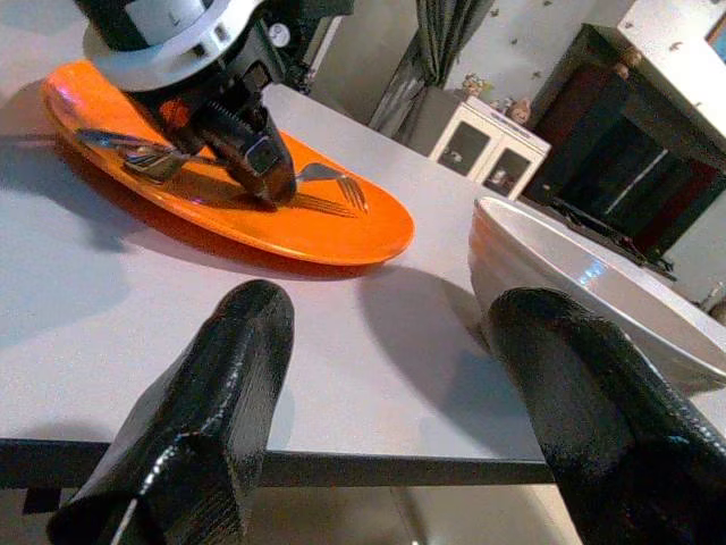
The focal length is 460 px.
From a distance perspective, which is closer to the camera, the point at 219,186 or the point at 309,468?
the point at 309,468

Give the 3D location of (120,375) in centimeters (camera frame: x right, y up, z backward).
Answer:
(-6.4, -3.0, -12.4)

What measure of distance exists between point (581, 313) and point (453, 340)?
165 mm

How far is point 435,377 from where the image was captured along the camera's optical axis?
0.667 ft

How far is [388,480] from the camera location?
6.11 inches

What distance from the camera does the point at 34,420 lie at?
10.2 centimetres

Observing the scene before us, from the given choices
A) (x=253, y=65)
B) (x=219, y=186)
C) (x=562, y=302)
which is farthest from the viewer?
(x=219, y=186)

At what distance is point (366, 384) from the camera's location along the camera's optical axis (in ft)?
0.574

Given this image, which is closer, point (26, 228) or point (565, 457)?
point (565, 457)

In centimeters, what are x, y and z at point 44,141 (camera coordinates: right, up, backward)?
(-14.0, 5.5, -20.5)

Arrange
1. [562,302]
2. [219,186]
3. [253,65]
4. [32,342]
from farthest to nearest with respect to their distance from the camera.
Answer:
[219,186] > [253,65] > [32,342] > [562,302]

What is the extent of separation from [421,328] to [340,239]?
0.235 ft

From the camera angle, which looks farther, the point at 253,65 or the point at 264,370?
the point at 253,65

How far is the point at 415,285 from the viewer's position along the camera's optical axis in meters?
0.281

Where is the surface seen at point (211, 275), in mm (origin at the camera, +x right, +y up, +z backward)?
(-59, -4, -184)

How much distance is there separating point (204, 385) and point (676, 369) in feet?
0.656

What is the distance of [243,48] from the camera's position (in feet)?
0.589

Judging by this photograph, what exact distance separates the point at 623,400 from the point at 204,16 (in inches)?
6.81

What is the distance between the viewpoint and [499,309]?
102 millimetres

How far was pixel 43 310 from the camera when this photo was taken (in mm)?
129

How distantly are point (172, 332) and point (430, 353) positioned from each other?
121mm

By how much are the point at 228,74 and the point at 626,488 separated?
0.181m

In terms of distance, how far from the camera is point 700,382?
18.8cm
